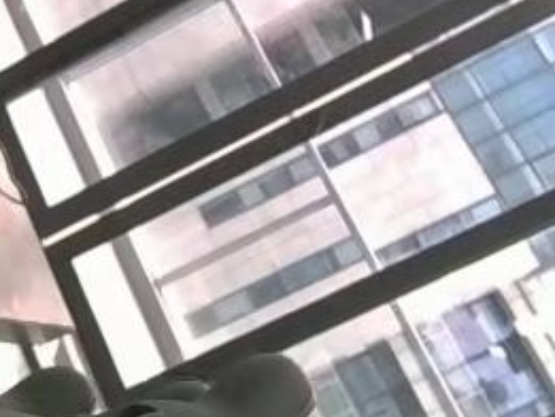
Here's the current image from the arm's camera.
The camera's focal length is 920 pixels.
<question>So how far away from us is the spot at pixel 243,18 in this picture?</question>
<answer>roughly 3.05 meters</answer>
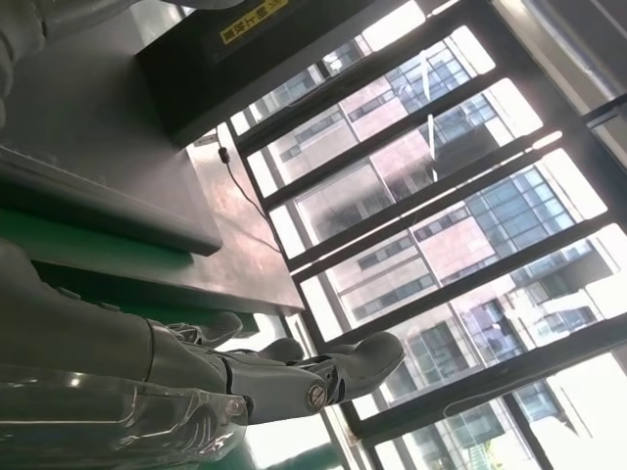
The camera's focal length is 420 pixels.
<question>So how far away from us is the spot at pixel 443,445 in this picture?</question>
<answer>roughly 2.54 meters</answer>
